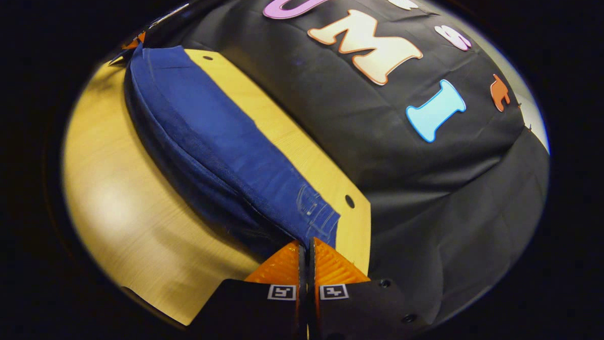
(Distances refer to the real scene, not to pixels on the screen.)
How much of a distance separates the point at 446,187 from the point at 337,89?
0.700 m

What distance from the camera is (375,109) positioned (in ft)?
1.566

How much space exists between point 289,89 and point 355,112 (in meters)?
0.264

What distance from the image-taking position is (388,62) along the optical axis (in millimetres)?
377

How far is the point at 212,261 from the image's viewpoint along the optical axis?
145mm

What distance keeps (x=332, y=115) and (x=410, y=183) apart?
0.468m

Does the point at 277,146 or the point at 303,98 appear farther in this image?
the point at 303,98

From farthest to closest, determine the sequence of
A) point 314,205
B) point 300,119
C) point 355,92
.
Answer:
point 300,119
point 355,92
point 314,205

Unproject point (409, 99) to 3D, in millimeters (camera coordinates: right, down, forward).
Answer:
(368, -280, 418)

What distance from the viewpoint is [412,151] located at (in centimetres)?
50.8

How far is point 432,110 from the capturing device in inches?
15.89

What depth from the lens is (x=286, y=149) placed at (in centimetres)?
45.9

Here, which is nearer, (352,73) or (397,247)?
(352,73)

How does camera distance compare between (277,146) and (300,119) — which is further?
(300,119)

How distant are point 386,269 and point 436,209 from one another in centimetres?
42.4

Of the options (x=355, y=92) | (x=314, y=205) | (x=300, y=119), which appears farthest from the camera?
(x=300, y=119)

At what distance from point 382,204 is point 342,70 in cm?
67.5

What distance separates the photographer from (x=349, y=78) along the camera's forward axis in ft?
1.478

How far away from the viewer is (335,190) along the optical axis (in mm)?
523

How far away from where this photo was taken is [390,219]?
28.26 inches

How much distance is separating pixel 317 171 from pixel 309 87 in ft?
1.122

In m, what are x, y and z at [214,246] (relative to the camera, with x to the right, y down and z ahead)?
(-0.111, 0.109, 0.160)

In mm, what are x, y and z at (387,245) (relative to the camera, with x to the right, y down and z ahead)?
(452, 455, 686)
